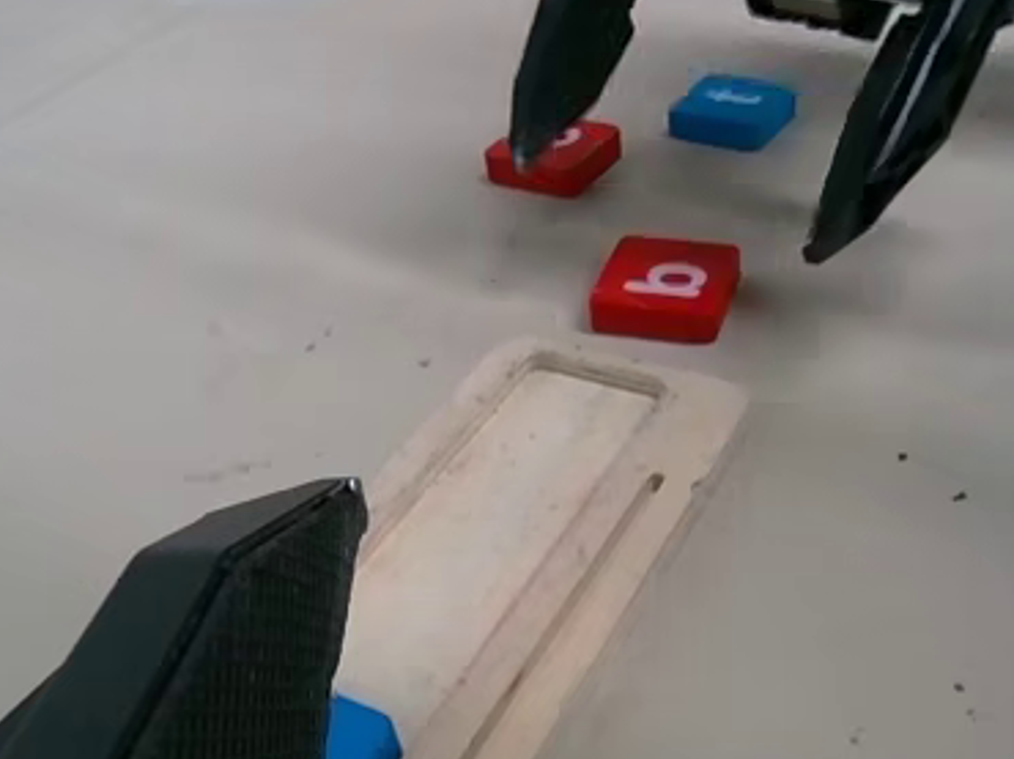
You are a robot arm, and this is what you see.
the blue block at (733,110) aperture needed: 3.5 cm
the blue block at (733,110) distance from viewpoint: 31.8 cm
